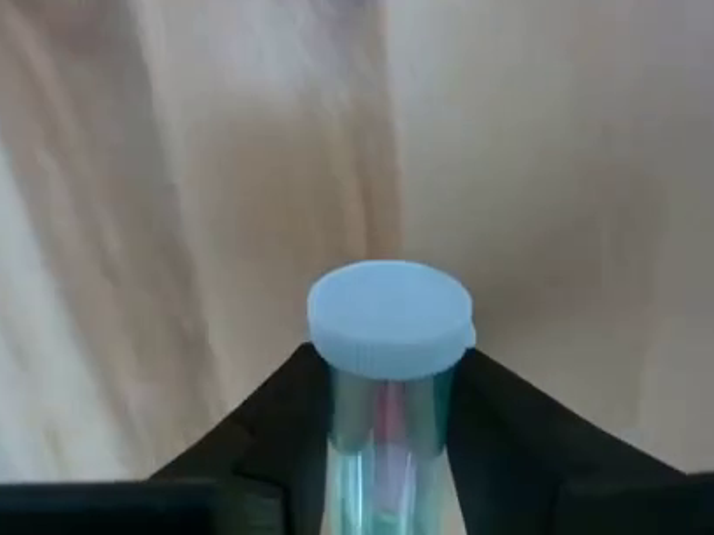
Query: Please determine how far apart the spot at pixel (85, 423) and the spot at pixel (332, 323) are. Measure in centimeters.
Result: 8.7 centimeters
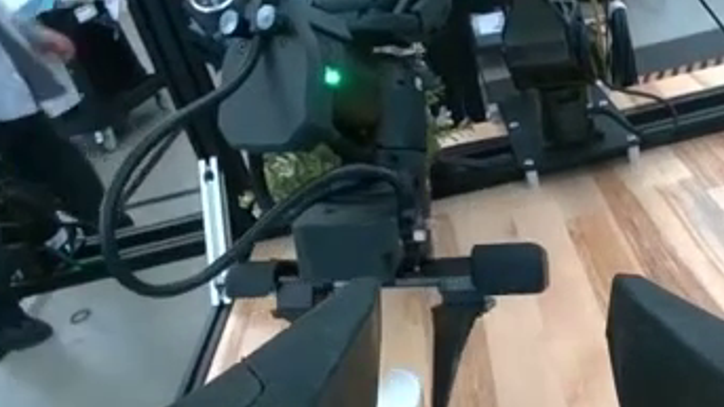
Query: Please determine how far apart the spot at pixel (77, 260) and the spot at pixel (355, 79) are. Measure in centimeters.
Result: 59.1 centimeters
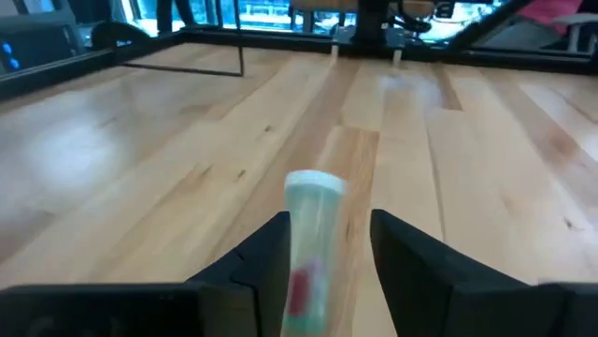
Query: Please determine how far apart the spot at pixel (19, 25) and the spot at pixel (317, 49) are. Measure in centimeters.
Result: 303.4 centimeters
